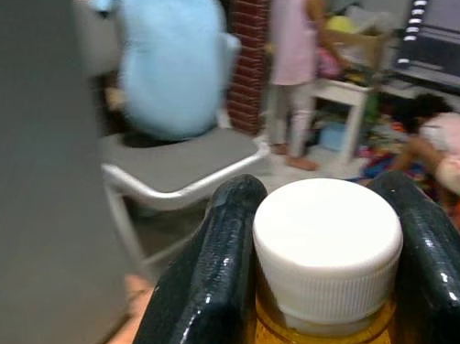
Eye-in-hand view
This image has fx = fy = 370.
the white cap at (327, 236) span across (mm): 25
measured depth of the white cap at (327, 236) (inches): 2.6
